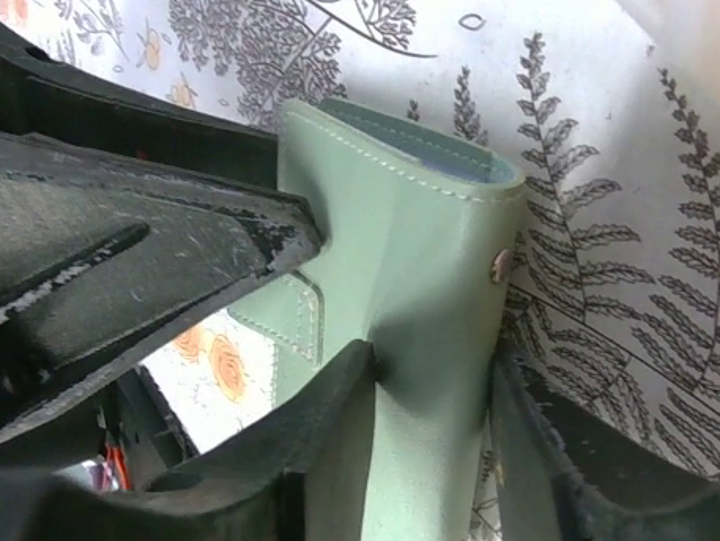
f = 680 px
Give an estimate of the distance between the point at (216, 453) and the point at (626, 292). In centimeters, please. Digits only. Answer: 7.8
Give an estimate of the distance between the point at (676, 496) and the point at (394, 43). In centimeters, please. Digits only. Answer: 12.4
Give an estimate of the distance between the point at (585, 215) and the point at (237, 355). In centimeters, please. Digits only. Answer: 16.4
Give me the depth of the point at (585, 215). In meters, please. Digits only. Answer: 0.126
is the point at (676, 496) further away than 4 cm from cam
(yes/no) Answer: yes
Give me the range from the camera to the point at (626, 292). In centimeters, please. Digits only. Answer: 12.2
